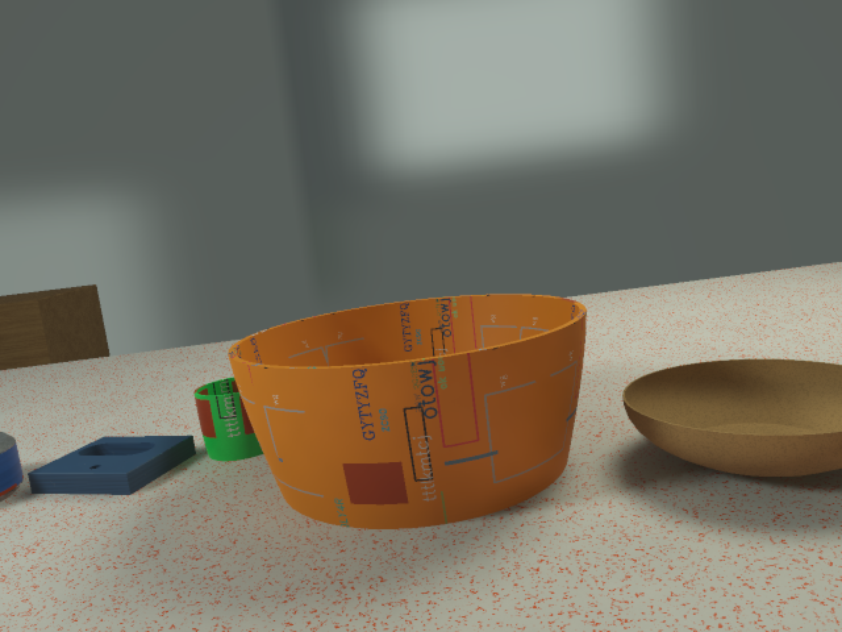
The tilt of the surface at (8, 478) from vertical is 0 deg.
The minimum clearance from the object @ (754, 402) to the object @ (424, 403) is 23 mm.
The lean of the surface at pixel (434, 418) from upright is 11 deg.
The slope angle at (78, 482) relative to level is 90 deg.
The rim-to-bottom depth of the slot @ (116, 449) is 9 mm.
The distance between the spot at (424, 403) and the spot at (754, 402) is 228 mm.
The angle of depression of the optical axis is 9 deg.
